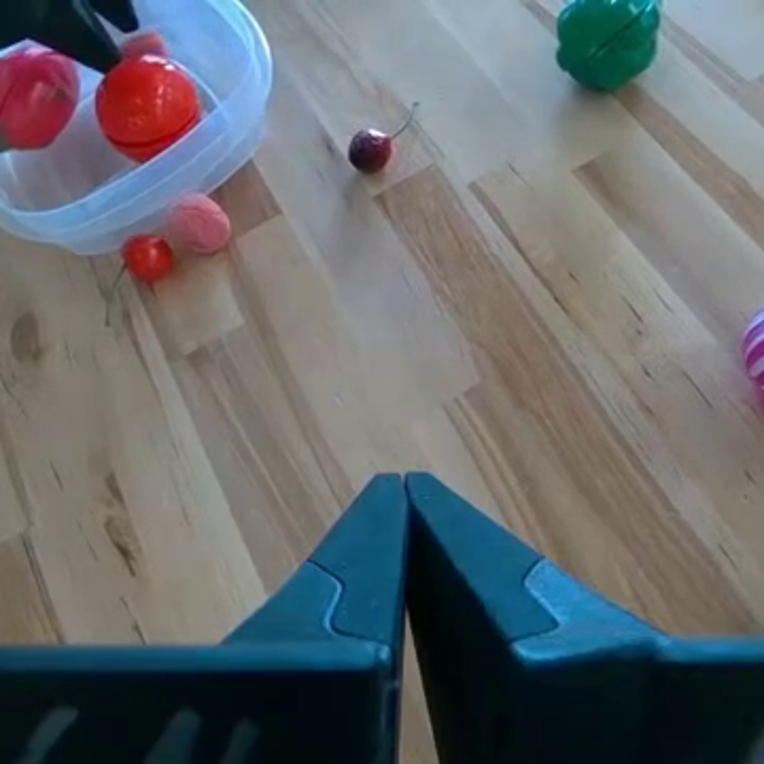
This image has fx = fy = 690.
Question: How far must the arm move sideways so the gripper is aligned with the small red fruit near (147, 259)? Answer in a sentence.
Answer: The left/right displacement of the small red fruit near (147, 259) relative to the tool tip is 11.2 cm left.

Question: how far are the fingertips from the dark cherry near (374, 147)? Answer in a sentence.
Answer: The Euclidean distance from the gripper fingertips to the dark cherry near (374, 147) is 29.5 cm.

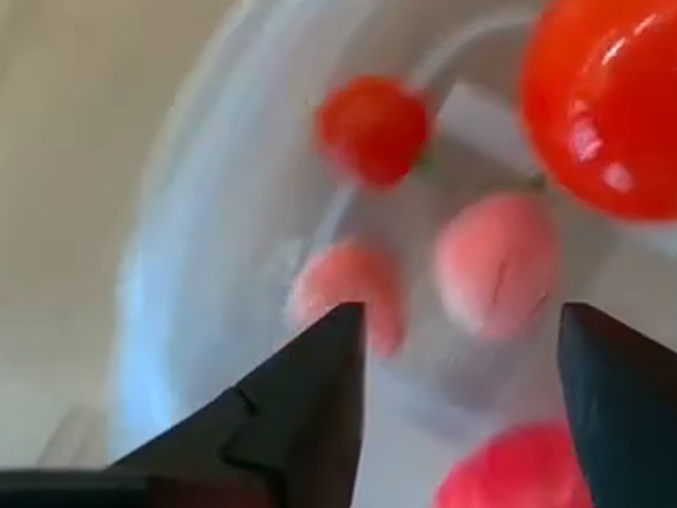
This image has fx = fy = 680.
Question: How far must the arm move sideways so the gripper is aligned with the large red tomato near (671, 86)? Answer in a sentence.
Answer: The left/right displacement of the large red tomato near (671, 86) relative to the tool tip is 3.4 cm right.

